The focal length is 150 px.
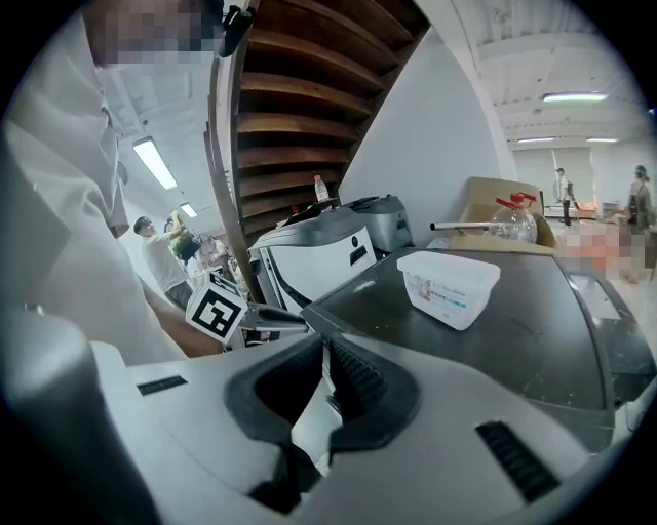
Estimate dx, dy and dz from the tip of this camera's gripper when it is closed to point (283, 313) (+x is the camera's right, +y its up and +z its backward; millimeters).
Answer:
(-85, -54, -194)

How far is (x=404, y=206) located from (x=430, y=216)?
260 millimetres

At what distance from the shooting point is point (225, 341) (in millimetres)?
175

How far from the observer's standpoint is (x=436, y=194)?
1.108m

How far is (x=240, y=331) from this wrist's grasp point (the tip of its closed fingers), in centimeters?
14.9

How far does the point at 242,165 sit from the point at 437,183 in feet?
5.116

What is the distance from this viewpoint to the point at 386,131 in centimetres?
115.5

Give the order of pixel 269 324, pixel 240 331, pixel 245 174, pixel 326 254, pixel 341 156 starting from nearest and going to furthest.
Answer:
pixel 240 331 → pixel 269 324 → pixel 326 254 → pixel 245 174 → pixel 341 156

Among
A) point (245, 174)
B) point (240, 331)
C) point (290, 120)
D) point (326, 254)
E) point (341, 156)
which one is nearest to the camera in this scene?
point (240, 331)

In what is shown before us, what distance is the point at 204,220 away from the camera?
3522 mm

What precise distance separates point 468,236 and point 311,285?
76.0cm

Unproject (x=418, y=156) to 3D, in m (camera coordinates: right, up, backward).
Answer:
(0.767, 0.901, -1.076)

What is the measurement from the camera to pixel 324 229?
0.621 metres

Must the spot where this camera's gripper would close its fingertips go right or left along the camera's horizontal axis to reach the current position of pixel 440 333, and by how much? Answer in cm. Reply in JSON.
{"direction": "right", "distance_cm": 19.1}

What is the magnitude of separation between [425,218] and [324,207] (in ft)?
3.457

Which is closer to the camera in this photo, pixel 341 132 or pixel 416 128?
pixel 416 128

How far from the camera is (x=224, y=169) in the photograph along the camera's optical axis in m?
1.241

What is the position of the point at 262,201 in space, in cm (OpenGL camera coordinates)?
(-69.2, 61.7, -147.9)

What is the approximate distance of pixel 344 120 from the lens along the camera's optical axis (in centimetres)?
116.4

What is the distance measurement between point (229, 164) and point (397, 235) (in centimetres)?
138.7

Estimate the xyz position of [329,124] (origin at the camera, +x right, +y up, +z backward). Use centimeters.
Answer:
(0.0, 121.7, -111.9)

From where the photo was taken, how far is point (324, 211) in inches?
27.48

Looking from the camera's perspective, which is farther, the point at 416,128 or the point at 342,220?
the point at 416,128

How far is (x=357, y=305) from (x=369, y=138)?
168.2cm

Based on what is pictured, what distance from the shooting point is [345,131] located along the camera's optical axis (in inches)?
48.67

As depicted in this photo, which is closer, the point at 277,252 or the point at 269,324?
the point at 269,324

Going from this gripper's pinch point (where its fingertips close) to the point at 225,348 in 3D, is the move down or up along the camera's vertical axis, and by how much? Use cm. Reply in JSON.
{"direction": "down", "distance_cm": 7.2}
